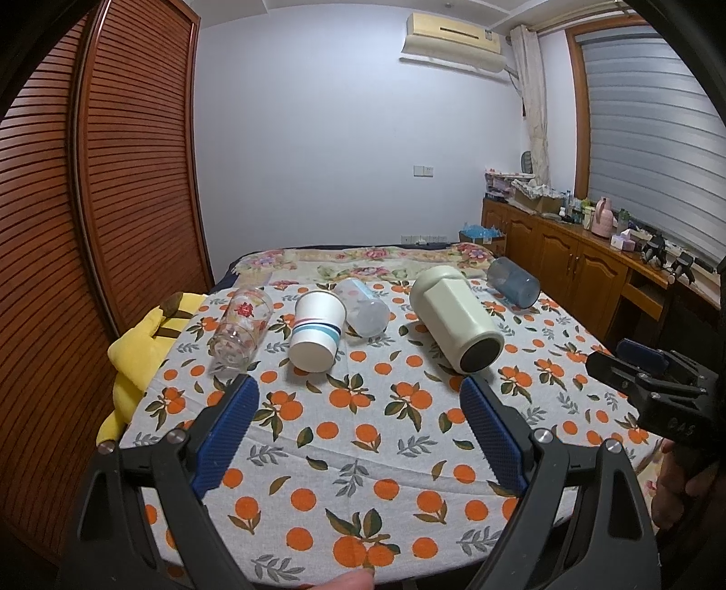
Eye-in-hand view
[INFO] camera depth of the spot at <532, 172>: 1.90 m
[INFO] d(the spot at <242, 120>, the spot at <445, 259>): 1.83 m
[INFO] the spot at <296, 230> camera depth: 2.19 m
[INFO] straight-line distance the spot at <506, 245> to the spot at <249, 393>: 2.25 m
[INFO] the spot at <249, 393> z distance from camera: 0.10 m
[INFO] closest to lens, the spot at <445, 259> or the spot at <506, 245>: The spot at <445, 259>
